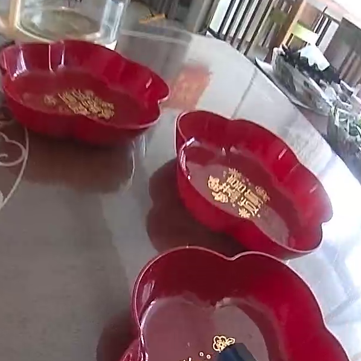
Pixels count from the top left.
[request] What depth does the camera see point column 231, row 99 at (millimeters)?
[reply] around 546 mm
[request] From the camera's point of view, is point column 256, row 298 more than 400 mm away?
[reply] no
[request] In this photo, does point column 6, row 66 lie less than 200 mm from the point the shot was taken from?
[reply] no
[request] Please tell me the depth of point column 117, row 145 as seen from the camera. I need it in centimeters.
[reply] around 35.2 cm
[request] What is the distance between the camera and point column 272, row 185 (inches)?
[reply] around 15.8 in
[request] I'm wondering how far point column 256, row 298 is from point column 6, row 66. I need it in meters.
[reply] around 0.305 m
